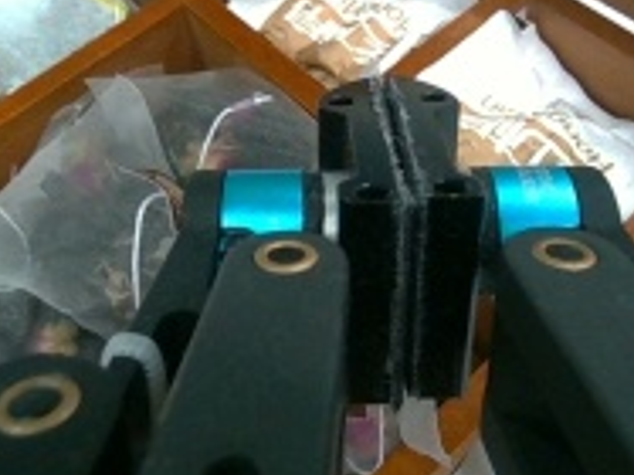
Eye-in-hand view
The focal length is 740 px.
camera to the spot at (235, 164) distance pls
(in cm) 17.0 centimetres
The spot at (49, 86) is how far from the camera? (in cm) 18.2 centimetres
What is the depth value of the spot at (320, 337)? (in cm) 6.3 centimetres
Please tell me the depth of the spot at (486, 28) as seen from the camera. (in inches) 6.9 inches
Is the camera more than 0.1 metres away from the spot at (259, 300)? no
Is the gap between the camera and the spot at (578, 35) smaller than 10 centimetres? no
